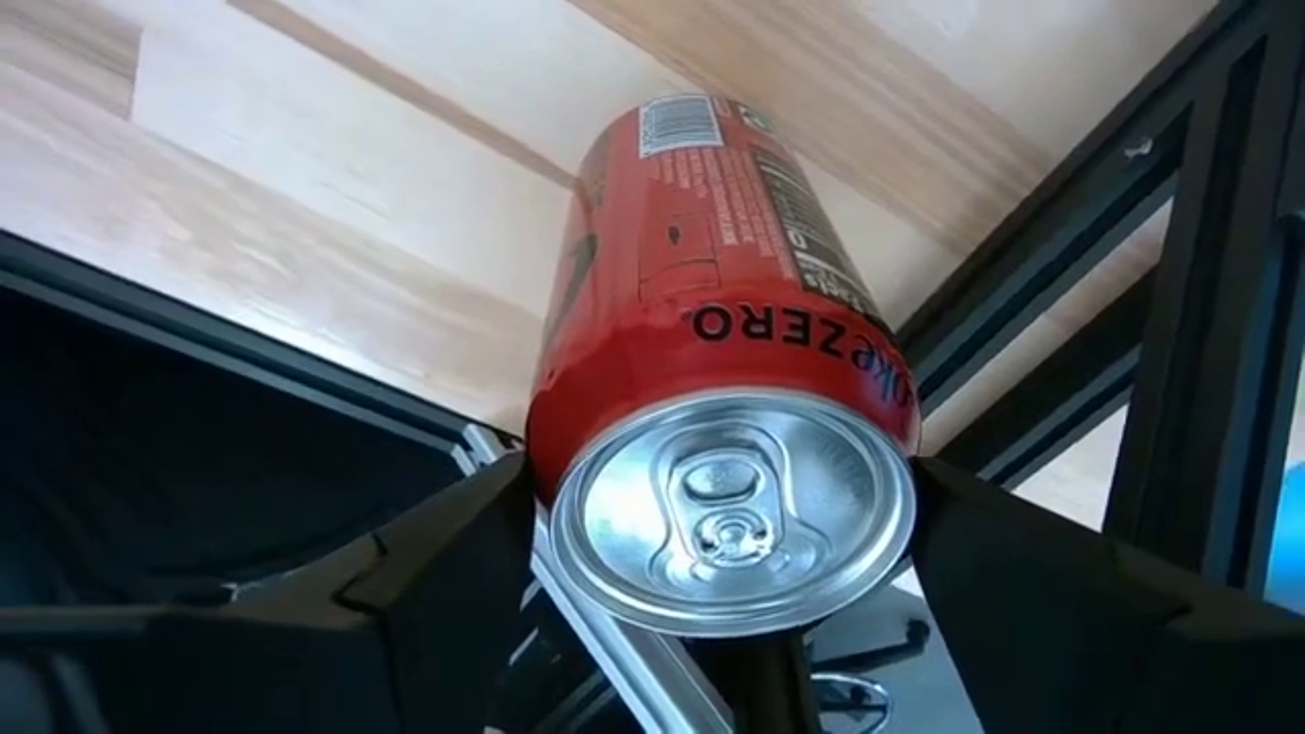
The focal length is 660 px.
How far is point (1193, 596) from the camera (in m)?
0.063
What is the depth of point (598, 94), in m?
0.177
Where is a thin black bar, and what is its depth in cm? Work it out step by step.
Location: (1108, 186)
Endpoints: (1054, 170), (1122, 237)
Size in pixels = √((1122 - 1054)² + (237 - 170)²) = 95 px
True size ≈ 2.8 cm
Distance from the camera = focal length · true size / size in pixels = 660 · 2.8 / 95 = 19.5 cm
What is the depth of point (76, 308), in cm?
21.4
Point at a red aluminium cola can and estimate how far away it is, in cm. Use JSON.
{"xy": [722, 425], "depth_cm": 9.0}
